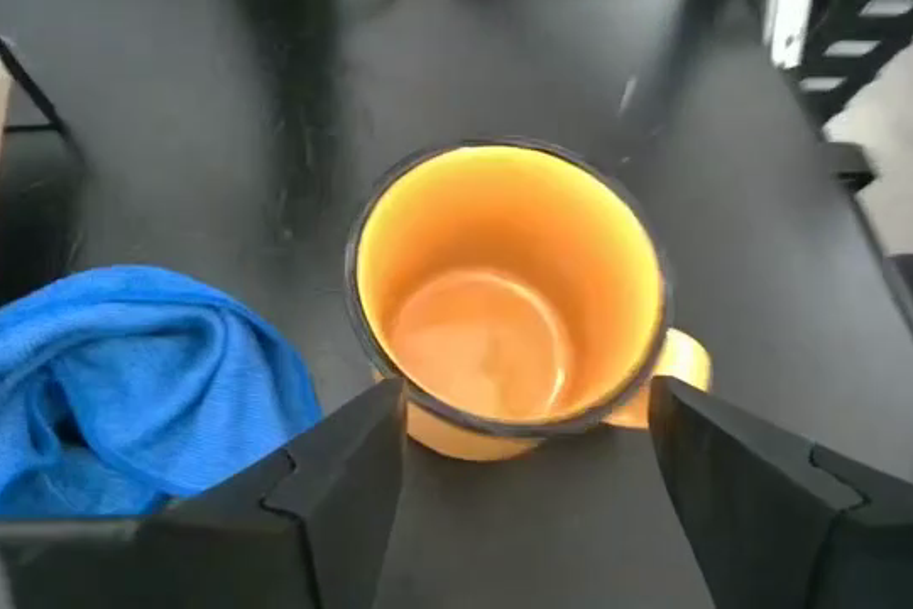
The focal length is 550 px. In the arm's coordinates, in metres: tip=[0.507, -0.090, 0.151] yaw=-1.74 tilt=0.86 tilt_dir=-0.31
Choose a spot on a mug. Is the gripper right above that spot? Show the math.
Mug: pixel (502, 322)
Where the gripper would land: (454, 512)
Error right in the image ≈ 0.021 m
Error up in the image ≈ 0.088 m
Image right, in the arm's axes = (cos(yaw), sin(yaw)) = (cos(-1.74), sin(-1.74)) = (-0.168, -0.986)
Image up, in the arm's axes = (-sin(yaw), cos(yaw)) = (0.986, -0.168)
Move = error right × image right + error up × image up = 0.021 × (-0.168, -0.986) + 0.088 × (0.986, -0.168) = (0.083, -0.035) m
Goal = tip + move = (0.507, -0.090) + (0.083, -0.035) = (0.590, -0.125) m
Length of the move = √(0.083² + (-0.035)²) = 0.090 m
Lined up (within 0.02 m)? 0.090 ≥ 0.02, so no
